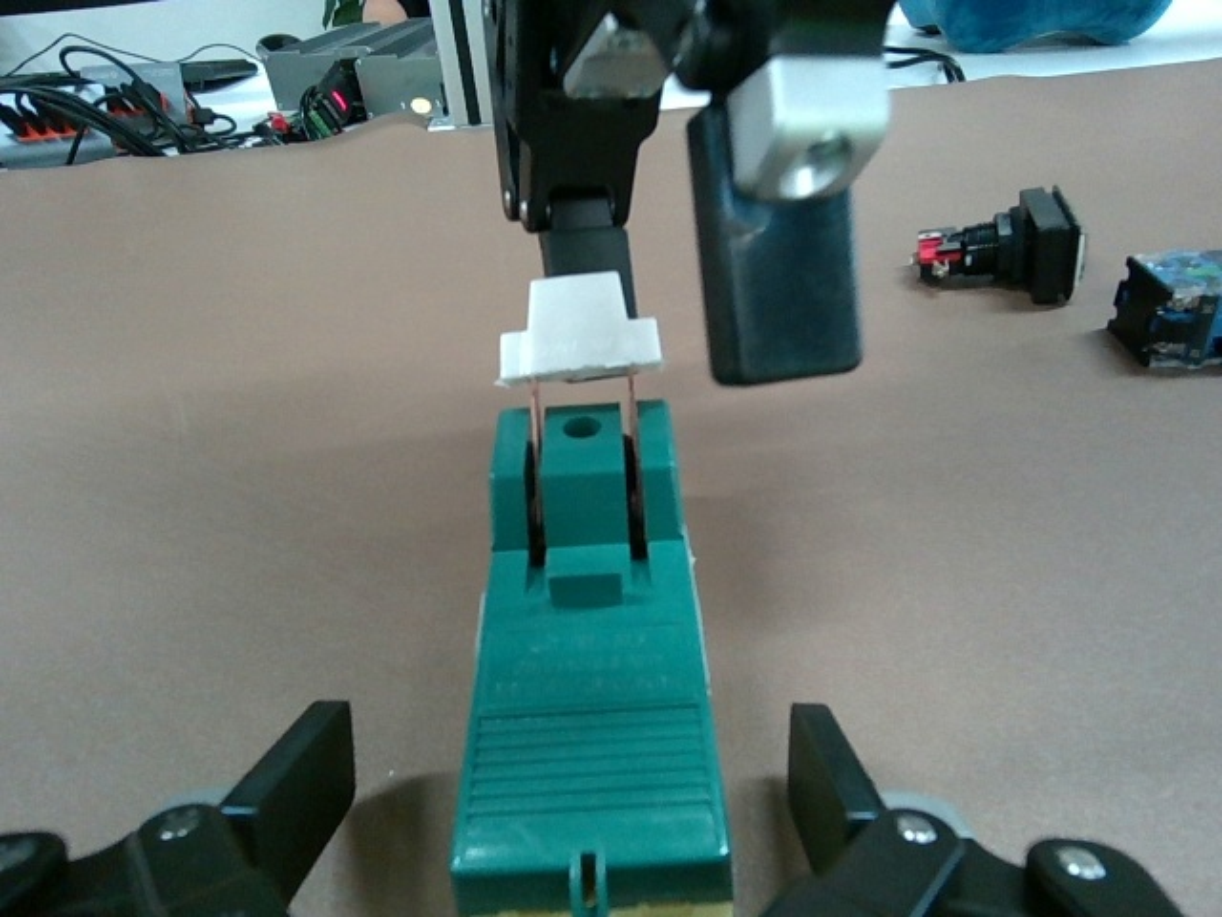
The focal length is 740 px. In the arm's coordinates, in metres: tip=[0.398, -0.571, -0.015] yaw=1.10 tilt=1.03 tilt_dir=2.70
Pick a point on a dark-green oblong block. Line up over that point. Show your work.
Dark-green oblong block: pixel (589, 726)
Spot straight below the gripper: (570, 746)
Offset right in the image ~ 0.007 m
Offset up in the image ~ -0.021 m, ignoring height (the point only appears above the landing spot because of the viewpoint)
Image right, in the arm's axes = (cos(yaw), sin(yaw)) = (cos(1.10), sin(1.10)) = (0.454, 0.891)
Image up, in the arm's axes = (-sin(yaw), cos(yaw)) = (-0.891, 0.454)
Move = offset right * image right + offset up * image up = 0.007 * (0.454, 0.891) + (-0.021) * (-0.891, 0.454) = (0.022, -0.003) m
Target = tip + move = (0.398, -0.571) + (0.022, -0.003) = (0.420, -0.574) m
Length of the move = sqrt(0.022**2 + (-0.003)**2) = 0.022 m
Lined up already (within 0.02 m)? 0.022 >= 0.02, so no
